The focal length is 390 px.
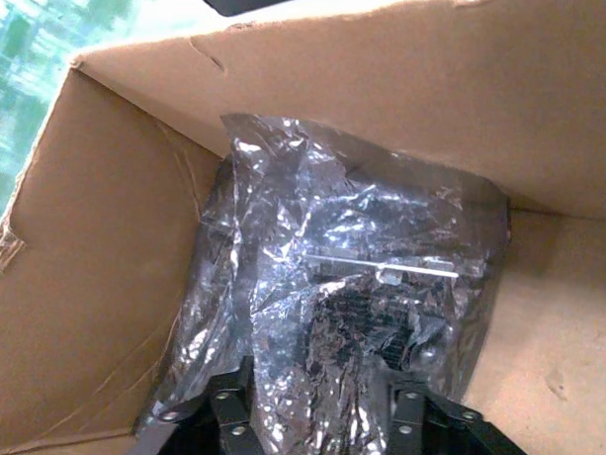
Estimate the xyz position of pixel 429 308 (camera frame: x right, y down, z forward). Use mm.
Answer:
(65, 42, 201)

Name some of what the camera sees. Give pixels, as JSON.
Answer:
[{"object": "graphics card", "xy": [366, 307]}]

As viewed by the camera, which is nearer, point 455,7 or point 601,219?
point 455,7

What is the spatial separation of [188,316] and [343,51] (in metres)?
0.225

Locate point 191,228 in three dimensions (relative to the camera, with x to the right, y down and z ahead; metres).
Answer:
(-0.089, 0.001, 0.308)

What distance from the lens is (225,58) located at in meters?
0.161

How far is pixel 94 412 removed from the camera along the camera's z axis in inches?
10.66

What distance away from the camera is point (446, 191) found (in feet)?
0.650

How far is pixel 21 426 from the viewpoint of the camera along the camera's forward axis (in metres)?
0.234

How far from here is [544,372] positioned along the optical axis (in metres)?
0.196

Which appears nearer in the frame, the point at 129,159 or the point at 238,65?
the point at 238,65

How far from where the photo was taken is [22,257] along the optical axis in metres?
0.214

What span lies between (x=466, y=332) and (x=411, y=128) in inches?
4.47

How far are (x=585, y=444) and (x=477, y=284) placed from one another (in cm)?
8.5

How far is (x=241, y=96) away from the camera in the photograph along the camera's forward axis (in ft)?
0.623

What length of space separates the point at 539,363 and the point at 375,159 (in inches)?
5.27

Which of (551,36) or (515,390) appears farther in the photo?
(515,390)

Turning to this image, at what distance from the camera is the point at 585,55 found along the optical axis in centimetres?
9.8
